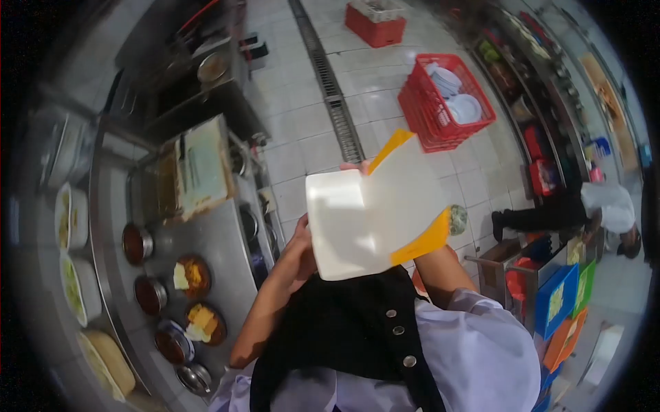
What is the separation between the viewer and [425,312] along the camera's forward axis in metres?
0.238

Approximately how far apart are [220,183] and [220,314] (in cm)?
50.7

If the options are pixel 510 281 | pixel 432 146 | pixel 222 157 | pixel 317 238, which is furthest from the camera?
pixel 432 146

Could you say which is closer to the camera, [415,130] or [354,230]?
[354,230]

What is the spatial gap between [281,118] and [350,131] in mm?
584

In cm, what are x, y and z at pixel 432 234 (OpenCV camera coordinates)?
(12.9, 2.7, 25.9)

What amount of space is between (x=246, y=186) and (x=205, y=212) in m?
0.367

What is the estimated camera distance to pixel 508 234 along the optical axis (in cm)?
148.2

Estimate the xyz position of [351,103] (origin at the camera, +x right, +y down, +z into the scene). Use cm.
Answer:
(13.8, -93.7, 162.3)

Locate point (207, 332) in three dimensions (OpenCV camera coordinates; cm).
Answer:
(-51.9, 48.0, 64.5)

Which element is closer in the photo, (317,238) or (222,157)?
(317,238)

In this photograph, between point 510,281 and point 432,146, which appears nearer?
point 510,281

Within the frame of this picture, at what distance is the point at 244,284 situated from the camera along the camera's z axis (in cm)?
68.9

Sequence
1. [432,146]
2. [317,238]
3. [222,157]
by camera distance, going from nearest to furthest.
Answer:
[317,238]
[222,157]
[432,146]

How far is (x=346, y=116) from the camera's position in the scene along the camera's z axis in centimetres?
162.9

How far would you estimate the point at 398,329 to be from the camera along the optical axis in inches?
8.84

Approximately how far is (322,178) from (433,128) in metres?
1.233

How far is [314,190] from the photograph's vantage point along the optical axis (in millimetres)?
446

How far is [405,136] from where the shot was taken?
11.85 inches

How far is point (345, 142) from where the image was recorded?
1731 mm

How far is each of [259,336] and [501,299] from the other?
4.696 ft

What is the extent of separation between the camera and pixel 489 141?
1.552 meters

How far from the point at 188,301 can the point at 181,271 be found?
0.435ft
